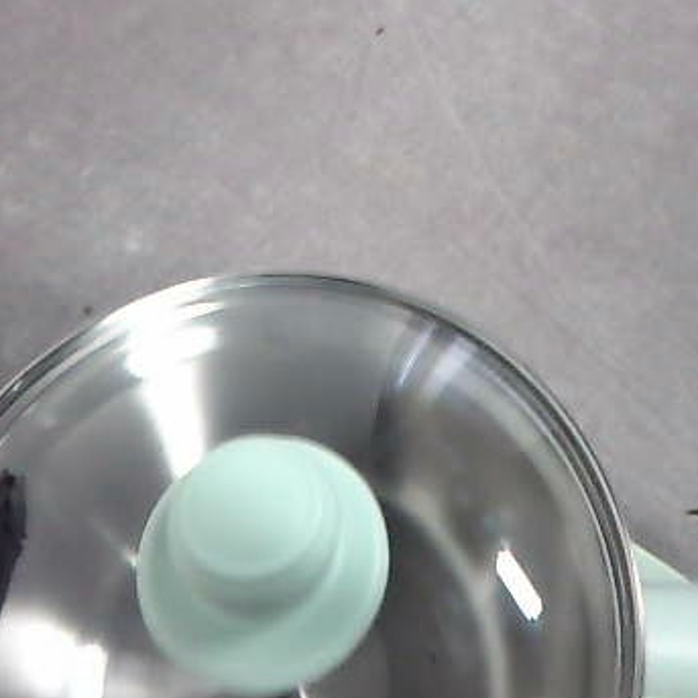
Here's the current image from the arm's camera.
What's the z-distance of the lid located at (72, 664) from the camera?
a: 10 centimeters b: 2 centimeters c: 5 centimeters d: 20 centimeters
d
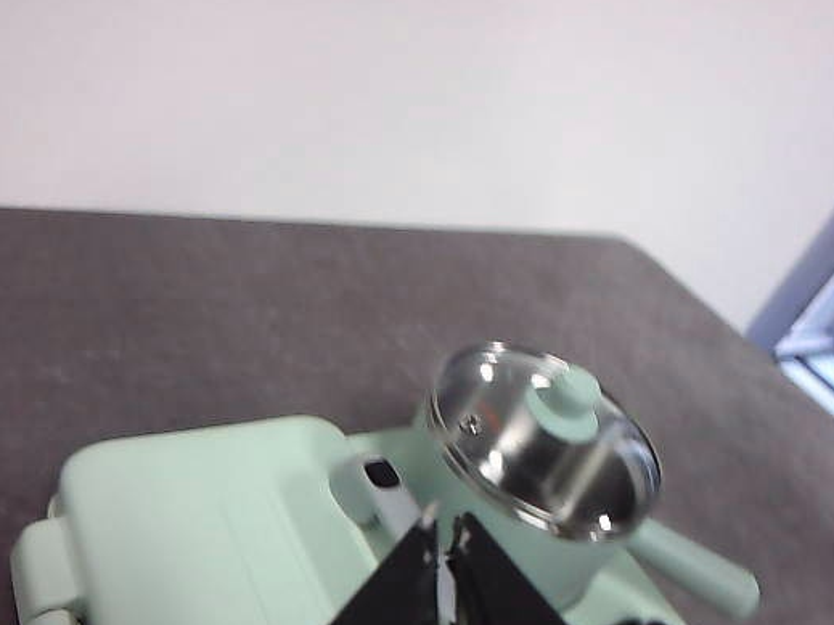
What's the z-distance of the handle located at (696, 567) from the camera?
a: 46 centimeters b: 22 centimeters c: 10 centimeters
a
